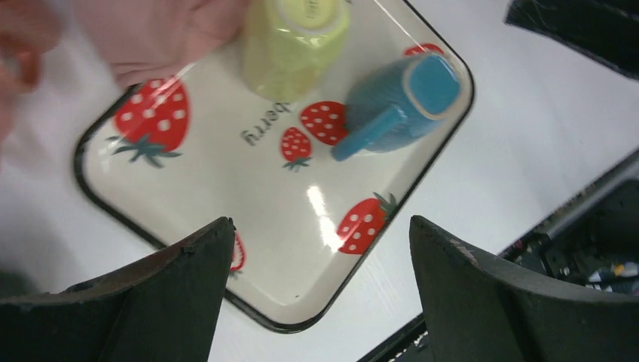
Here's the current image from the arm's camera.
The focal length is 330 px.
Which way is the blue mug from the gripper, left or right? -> right
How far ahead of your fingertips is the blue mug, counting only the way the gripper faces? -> 5.1 inches
